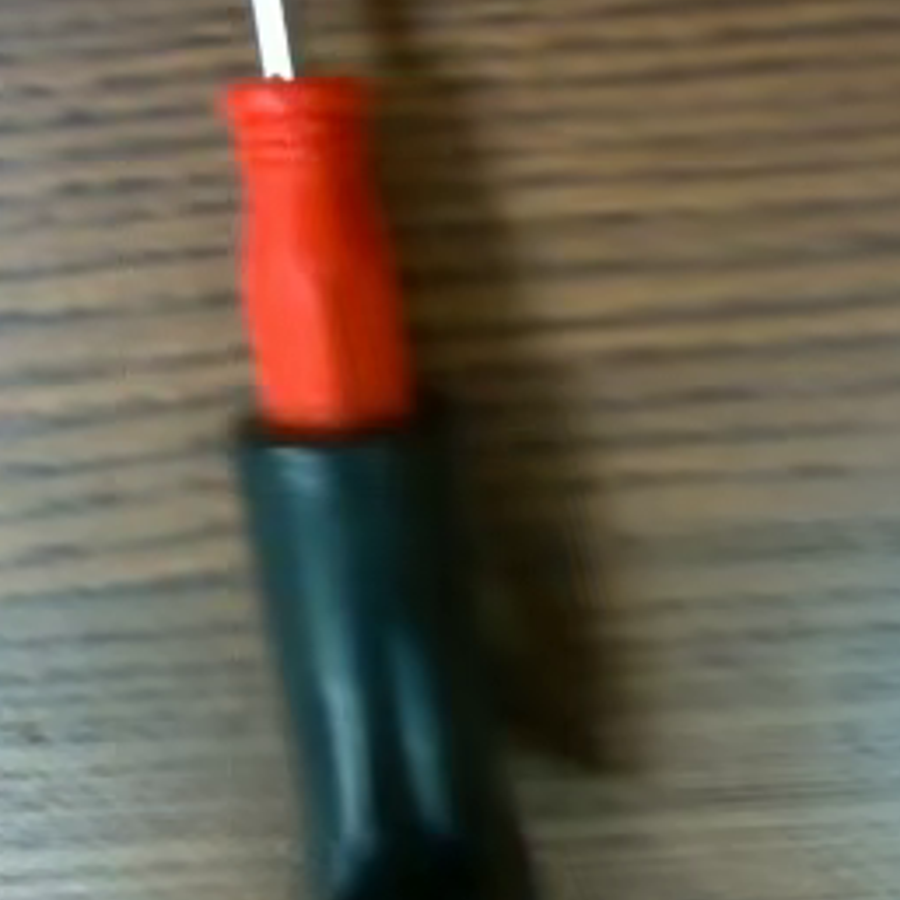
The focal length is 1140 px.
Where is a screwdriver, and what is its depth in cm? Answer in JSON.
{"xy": [418, 866], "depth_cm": 9.7}
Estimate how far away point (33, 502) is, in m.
0.100
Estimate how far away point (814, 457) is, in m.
0.101
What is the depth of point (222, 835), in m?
0.114
